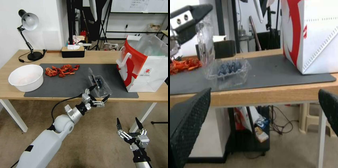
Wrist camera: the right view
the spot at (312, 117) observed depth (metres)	1.432
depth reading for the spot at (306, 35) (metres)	0.306
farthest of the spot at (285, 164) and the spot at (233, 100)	spot at (285, 164)
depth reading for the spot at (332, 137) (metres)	1.368
